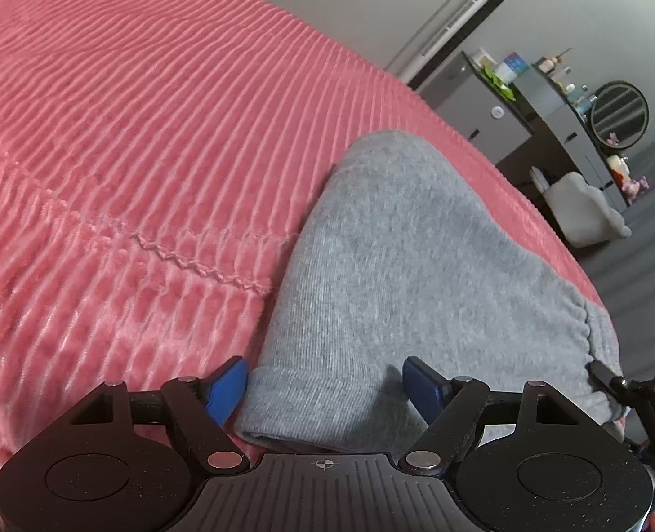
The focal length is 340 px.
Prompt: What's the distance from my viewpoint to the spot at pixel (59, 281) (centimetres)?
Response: 12.8

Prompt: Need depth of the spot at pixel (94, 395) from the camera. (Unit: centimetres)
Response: 7.6

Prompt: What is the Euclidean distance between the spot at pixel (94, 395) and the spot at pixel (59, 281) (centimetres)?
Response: 8.9

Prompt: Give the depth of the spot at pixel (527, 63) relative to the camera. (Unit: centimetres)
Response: 118.7

